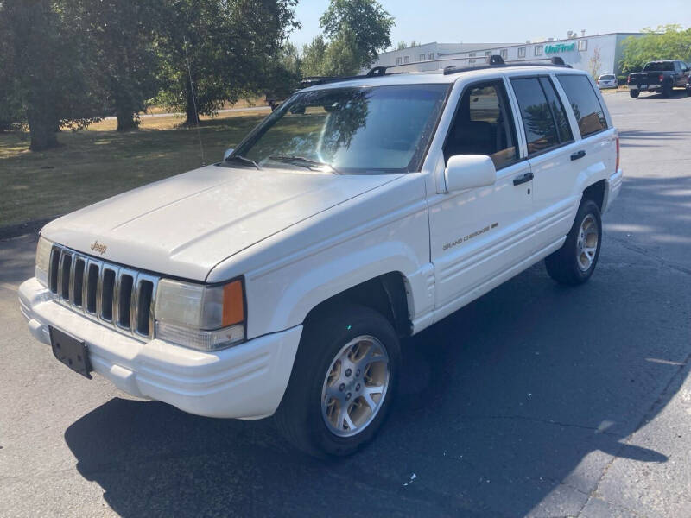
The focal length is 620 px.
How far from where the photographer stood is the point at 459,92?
4.00 meters

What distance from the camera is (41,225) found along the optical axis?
8.59 meters

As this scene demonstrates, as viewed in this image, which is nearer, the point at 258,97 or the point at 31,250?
the point at 31,250

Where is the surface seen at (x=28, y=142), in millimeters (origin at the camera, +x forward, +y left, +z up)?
(20797, 10587, 3885)

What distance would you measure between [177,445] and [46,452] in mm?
700

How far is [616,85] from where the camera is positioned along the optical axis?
2016 inches

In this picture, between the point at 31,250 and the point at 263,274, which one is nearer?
the point at 263,274

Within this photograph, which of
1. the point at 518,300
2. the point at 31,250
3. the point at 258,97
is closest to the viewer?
the point at 518,300

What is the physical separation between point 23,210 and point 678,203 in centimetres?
955

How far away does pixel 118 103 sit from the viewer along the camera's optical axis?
17453 mm

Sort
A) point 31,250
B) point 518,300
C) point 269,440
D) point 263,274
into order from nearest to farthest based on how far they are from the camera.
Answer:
point 263,274 < point 269,440 < point 518,300 < point 31,250

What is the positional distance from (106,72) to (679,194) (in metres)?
14.1

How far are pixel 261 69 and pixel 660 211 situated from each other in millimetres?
20109

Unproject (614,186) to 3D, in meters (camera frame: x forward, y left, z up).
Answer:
(5.89, -2.55, 0.68)

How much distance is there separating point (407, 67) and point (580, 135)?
6.08 feet

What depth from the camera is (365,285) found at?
3.45 meters

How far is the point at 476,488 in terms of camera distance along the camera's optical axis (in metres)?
2.97

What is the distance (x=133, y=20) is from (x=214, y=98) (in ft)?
30.5

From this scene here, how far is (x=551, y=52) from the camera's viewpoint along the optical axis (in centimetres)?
6806

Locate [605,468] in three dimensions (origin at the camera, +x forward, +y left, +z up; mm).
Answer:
(3090, -1290, -1041)

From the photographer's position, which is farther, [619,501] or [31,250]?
[31,250]

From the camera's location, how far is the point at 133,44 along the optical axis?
56.1 feet

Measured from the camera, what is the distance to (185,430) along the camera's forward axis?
3592mm
